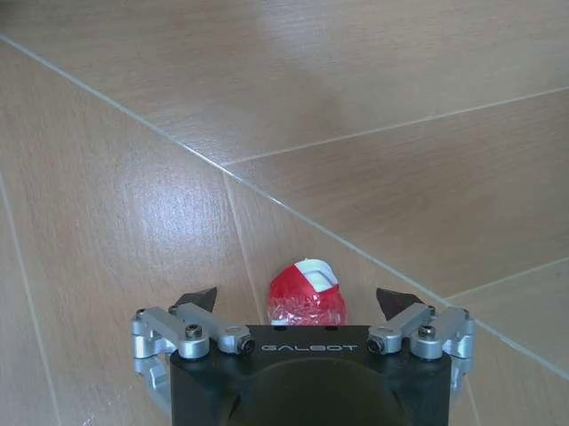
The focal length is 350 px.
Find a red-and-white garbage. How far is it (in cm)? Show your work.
Pixel: (306, 295)
Opposite edges: (269, 292), (340, 292)
Size in pixels = 340 - 269 = 71 px
Physical size: about 4.7 cm
Distance = focal length * physical size / size in pixels = 350 * 4.7 / 71 = 23.2 cm
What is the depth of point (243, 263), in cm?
25.0
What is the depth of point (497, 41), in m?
0.29
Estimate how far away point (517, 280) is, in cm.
28.1
